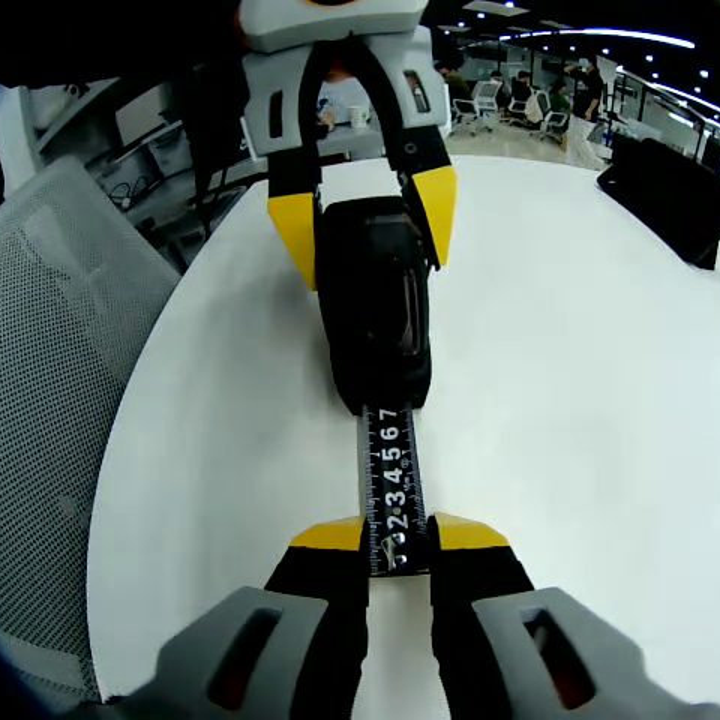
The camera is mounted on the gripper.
the tape measure distance to camera	132 mm.
the tape measure width, estimated	22 mm.
